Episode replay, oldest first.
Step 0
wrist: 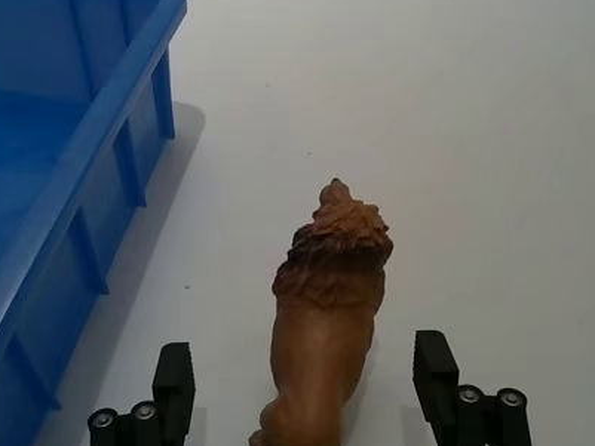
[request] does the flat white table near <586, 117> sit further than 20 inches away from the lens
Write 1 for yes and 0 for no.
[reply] 0
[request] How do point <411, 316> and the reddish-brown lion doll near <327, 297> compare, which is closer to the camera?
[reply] reddish-brown lion doll near <327, 297>
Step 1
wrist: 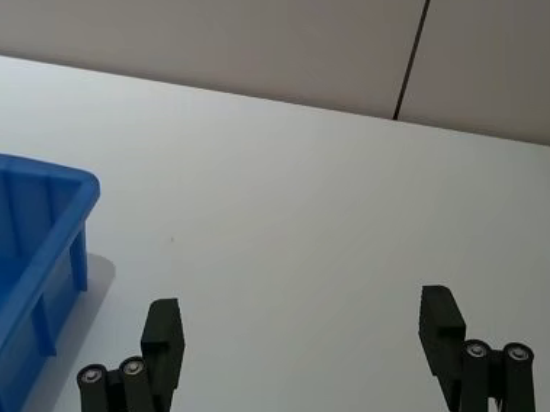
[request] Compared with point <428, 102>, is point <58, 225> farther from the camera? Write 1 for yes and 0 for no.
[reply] 0
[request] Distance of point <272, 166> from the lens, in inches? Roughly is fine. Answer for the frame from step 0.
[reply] 11
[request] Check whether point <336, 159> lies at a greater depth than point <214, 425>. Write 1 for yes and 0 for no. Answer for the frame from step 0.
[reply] 1
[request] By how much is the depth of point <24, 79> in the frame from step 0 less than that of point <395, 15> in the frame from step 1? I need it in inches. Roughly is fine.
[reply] 8
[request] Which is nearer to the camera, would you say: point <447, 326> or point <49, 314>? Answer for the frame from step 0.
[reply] point <49, 314>
